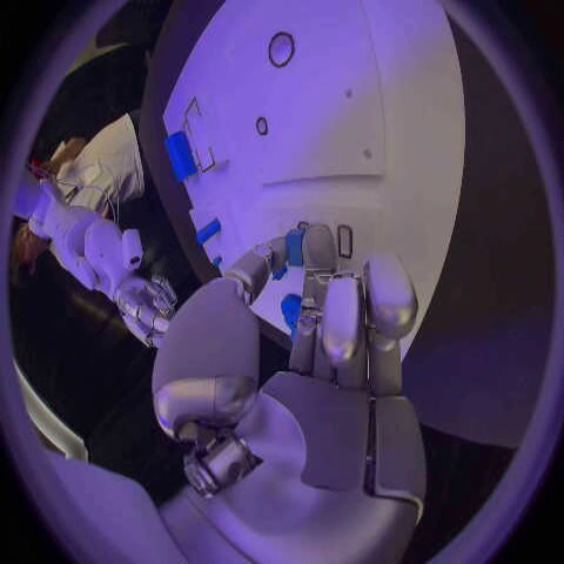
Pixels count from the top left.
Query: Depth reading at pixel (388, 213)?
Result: 9.6 cm
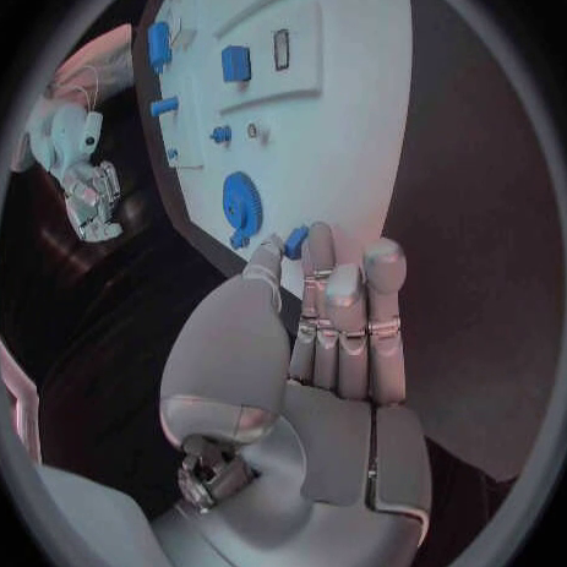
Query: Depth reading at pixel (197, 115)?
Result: 15.8 cm
